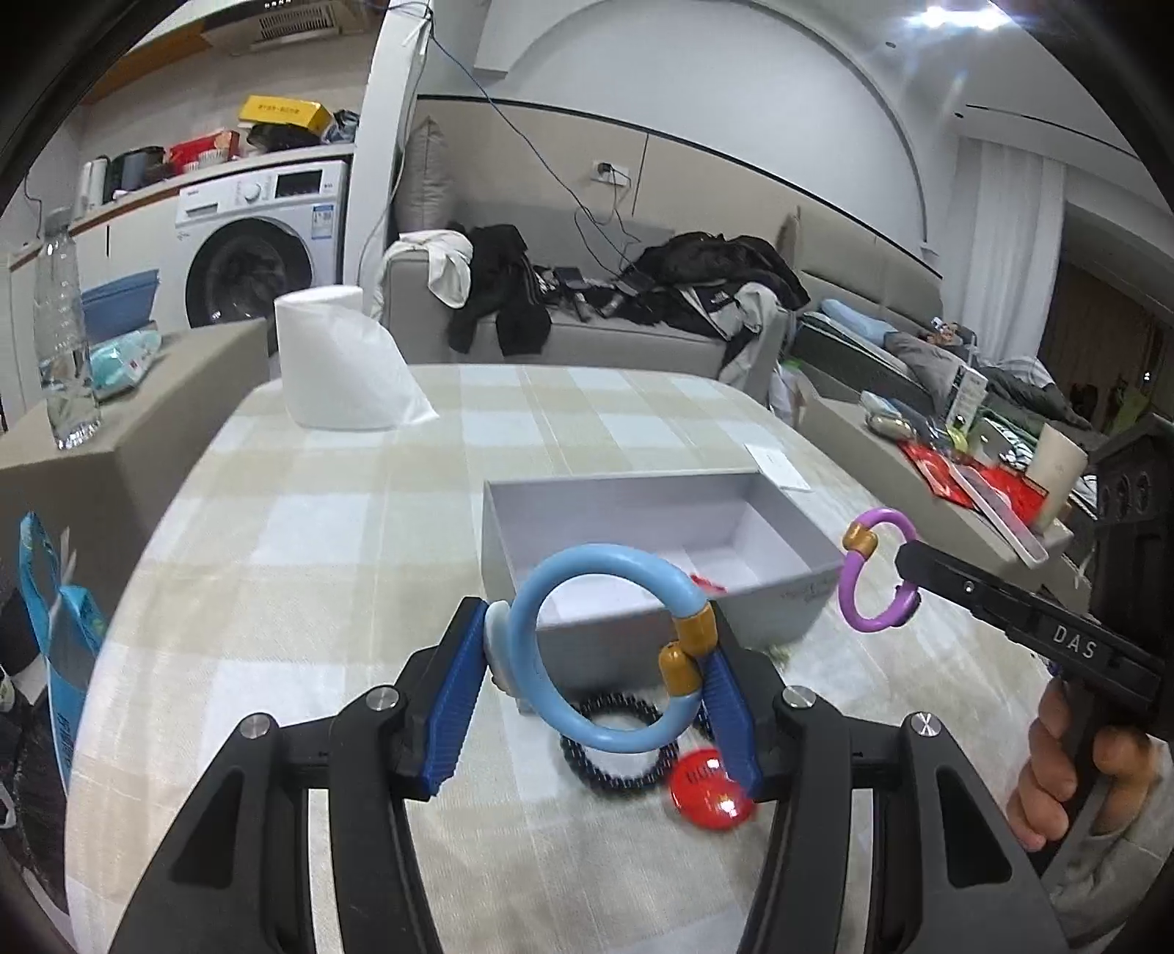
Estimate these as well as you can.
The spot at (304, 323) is 4 inches above the tabletop.
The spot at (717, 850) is 0 inches above the tabletop.
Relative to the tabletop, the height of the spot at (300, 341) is 3 inches.
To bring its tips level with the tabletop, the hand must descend 3 inches.
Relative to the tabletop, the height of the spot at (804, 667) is 0 inches.
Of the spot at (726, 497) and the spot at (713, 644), the spot at (726, 497) is lower.
